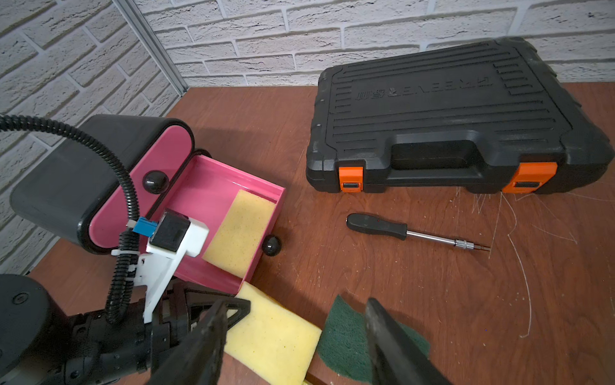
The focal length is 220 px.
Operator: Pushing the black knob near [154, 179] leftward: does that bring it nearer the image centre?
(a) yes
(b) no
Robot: (b)
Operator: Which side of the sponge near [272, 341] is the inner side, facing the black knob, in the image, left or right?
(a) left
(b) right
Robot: (a)
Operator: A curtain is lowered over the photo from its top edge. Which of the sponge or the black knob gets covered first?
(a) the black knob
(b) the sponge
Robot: (a)
